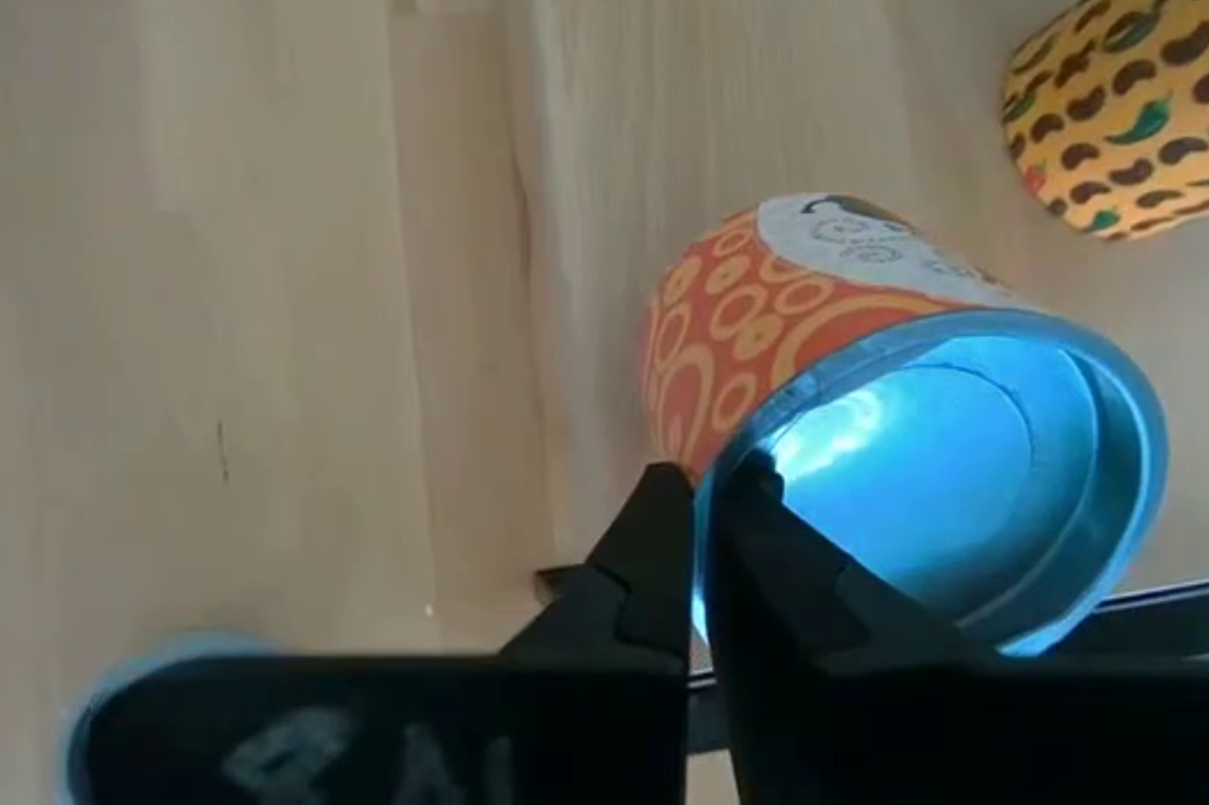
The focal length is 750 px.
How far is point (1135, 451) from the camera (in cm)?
10.3
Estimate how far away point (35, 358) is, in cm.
27.5
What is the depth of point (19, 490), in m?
0.269
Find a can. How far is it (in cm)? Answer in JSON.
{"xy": [952, 418], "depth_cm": 11.5}
